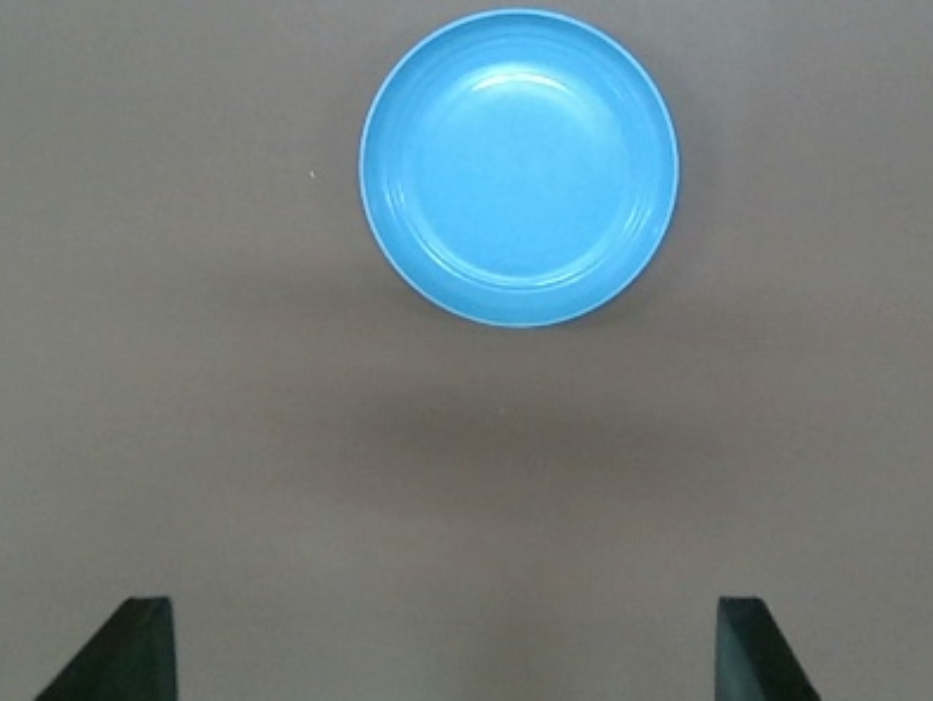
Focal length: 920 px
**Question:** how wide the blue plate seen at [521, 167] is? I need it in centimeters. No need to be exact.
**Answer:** Just about 20 centimeters.

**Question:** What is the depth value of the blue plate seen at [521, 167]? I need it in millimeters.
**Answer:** The blue plate seen at [521, 167] sits about 586 millimeters away.

